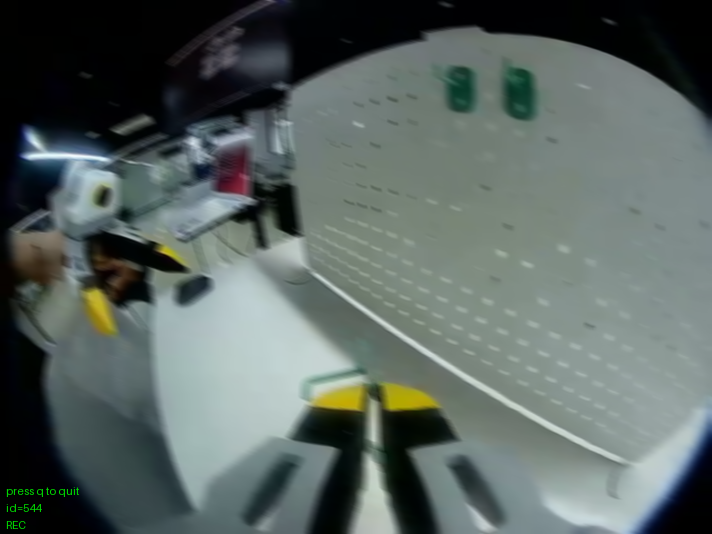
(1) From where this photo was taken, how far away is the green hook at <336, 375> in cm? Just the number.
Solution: 28
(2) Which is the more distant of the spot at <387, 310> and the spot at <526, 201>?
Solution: spot at <387, 310>
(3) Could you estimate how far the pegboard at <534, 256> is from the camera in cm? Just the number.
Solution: 16
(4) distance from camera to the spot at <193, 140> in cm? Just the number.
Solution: 359
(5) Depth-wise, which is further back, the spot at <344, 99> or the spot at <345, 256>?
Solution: spot at <345, 256>
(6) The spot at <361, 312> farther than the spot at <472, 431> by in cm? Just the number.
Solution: 18
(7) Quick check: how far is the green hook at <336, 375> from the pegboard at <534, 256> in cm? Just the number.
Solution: 26
